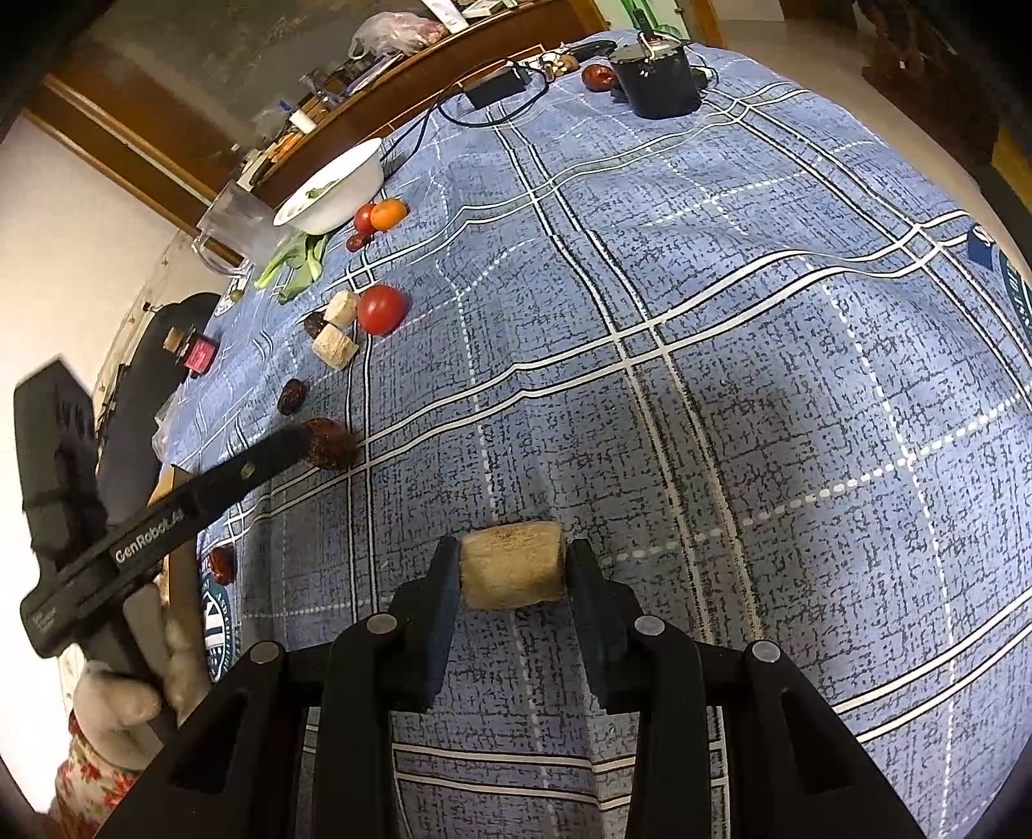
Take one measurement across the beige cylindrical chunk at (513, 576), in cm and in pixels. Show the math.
True size ~ 2.7 cm
Opposite edges: (510, 523), (515, 609)
Size in the image = sqrt((515 - 510)**2 + (609 - 523)**2) = 86 px
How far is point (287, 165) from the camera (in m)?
0.763
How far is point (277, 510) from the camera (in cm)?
23.6
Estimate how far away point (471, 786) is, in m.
0.112
